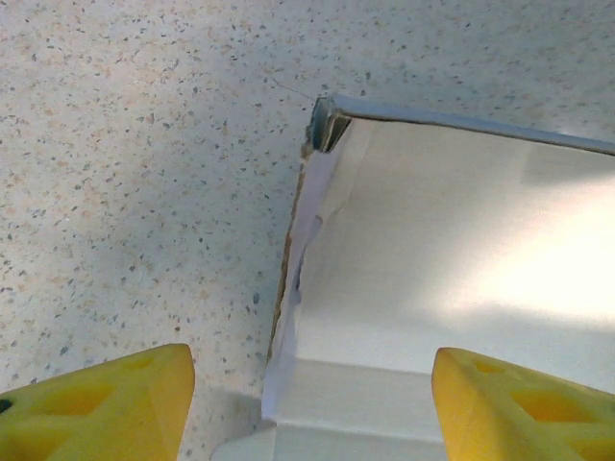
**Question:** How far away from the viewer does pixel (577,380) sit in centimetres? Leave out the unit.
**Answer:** 19.2

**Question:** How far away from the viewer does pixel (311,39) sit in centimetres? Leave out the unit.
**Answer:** 21.9

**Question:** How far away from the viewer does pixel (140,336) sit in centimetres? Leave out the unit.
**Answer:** 18.3

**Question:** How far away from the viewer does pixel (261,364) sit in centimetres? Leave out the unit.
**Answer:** 18.5

